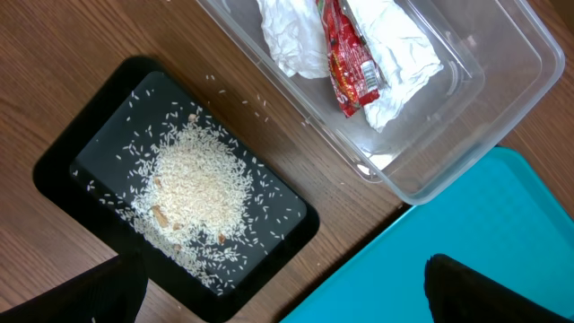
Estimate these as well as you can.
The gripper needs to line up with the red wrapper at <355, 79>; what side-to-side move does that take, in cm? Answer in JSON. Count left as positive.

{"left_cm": -7.4}

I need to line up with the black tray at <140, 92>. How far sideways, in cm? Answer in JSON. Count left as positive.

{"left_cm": 16.8}

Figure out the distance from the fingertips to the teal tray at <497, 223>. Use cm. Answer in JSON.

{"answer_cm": 40.4}

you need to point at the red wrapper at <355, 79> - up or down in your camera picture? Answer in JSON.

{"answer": "up"}

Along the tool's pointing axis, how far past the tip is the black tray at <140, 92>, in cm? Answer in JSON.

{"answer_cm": 26.0}

